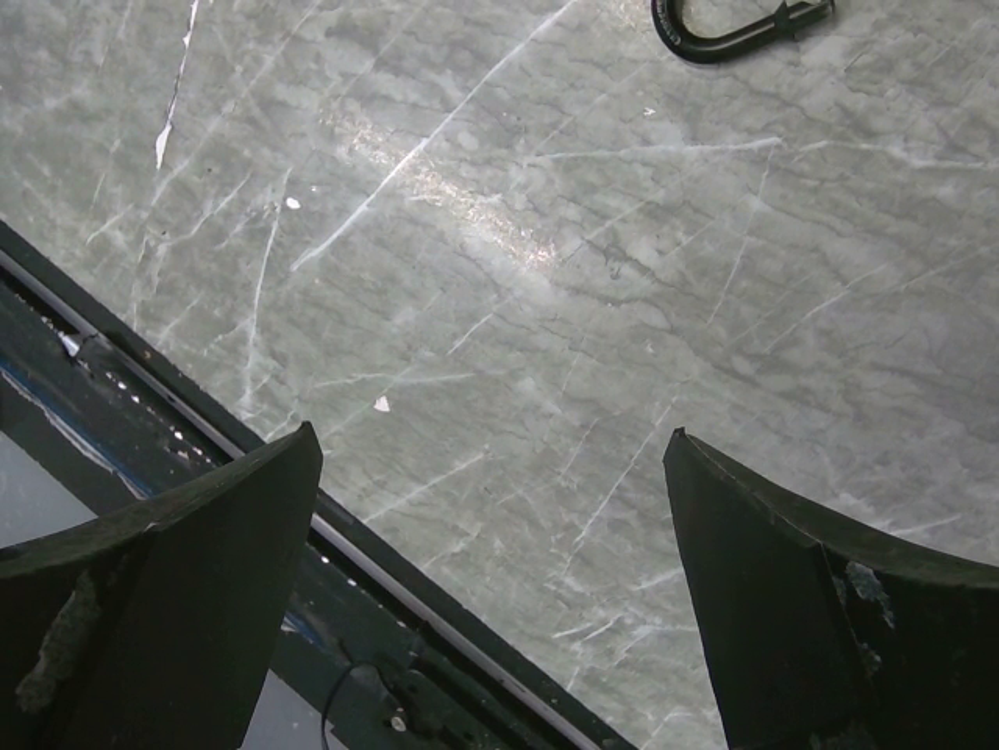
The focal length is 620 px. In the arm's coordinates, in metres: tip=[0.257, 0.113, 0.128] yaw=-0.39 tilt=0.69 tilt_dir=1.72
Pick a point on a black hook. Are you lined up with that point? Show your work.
Black hook: pixel (778, 27)
Where the gripper would land if lowered vertically: (612, 339)
Offset right in the image: about 0.052 m
Offset up in the image: about 0.109 m
Image right, in the arm's axes = (cos(yaw), sin(yaw)) = (cos(-0.39), sin(-0.39)) = (0.925, -0.380)
Image up, in the arm's axes = (-sin(yaw), cos(yaw)) = (0.380, 0.925)
Move = offset right * image right + offset up * image up = 0.052 * (0.925, -0.380) + 0.109 * (0.380, 0.925) = (0.090, 0.081) m
New position = tip + move = (0.257, 0.113) + (0.090, 0.081) = (0.347, 0.194) m
Length of the move = sqrt(0.090^2 + 0.081^2) = 0.121 m
Lined up (within 0.02 m)? 0.121 >= 0.02, so no
